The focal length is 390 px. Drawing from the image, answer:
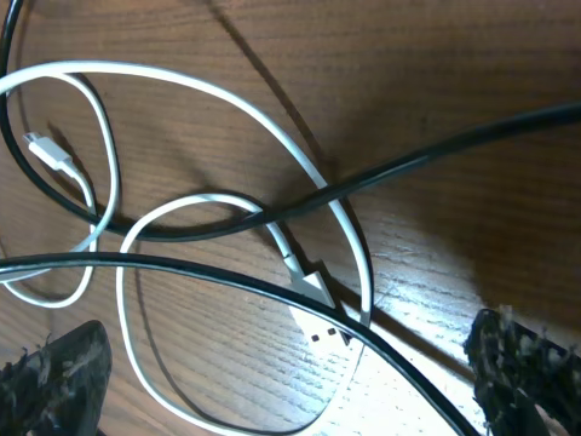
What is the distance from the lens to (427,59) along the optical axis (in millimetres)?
108

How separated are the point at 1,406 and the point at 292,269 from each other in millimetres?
85

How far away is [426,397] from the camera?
109 mm

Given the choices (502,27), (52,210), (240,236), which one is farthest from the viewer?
(52,210)

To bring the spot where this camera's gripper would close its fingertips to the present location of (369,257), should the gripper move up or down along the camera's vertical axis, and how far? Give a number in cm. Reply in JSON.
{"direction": "up", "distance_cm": 2.2}

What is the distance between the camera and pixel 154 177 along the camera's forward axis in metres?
0.159

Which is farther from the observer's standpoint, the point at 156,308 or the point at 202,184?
the point at 156,308

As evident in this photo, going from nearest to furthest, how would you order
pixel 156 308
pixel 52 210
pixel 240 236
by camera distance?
pixel 240 236 → pixel 156 308 → pixel 52 210

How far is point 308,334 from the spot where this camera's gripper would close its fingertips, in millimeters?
35

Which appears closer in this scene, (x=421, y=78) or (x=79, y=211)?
(x=421, y=78)

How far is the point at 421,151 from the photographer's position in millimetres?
109

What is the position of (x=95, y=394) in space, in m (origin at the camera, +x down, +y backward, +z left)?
(0.040, -0.087, 0.044)

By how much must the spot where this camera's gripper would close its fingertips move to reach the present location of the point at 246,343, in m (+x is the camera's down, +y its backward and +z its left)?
(0.013, -0.054, 0.014)

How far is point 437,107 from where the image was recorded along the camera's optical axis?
10.9 centimetres

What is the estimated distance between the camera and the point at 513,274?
4.15 inches

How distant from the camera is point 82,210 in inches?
6.97

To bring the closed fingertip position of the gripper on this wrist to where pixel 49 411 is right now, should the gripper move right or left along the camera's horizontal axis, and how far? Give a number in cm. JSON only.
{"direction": "left", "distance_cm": 4.3}

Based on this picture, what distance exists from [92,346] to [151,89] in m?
0.105

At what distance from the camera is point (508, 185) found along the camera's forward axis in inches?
4.07

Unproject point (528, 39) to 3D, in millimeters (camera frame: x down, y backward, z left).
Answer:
(-44, -98, -59)

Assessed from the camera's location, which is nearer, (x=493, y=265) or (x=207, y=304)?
(x=493, y=265)

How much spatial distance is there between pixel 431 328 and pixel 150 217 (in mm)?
109

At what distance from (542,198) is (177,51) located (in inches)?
5.10

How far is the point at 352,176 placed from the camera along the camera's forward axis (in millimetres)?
119

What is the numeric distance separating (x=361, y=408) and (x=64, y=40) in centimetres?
19.6

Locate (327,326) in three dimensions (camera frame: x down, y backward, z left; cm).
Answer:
(3.5, -12.6, -1.2)

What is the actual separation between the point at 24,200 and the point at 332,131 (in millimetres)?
175
